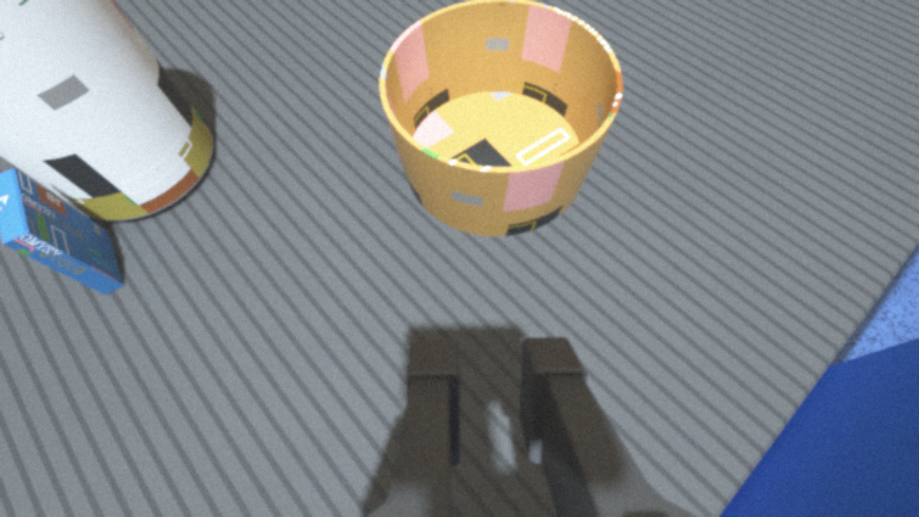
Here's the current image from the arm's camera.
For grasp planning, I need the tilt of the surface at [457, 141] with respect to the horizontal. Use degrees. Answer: 0
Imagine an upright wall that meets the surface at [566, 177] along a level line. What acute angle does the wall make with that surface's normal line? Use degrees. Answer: 87
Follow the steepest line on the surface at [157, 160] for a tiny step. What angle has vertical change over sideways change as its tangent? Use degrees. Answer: 90
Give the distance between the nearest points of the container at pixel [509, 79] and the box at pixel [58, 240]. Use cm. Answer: 13.6
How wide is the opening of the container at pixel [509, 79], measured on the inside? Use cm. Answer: 9.5
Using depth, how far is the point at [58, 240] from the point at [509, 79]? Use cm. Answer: 21.5
